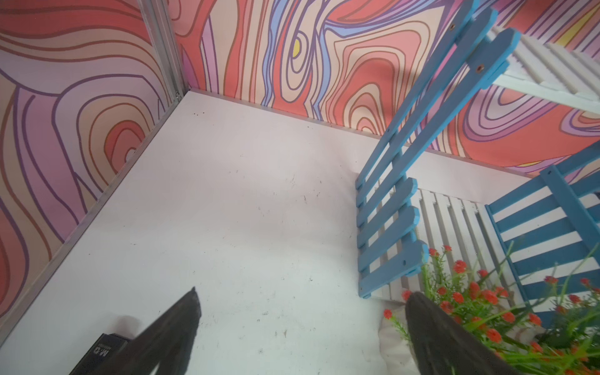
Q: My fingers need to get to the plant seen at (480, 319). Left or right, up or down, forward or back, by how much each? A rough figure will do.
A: That's 0.16 m right, 0.09 m down and 0.05 m forward.
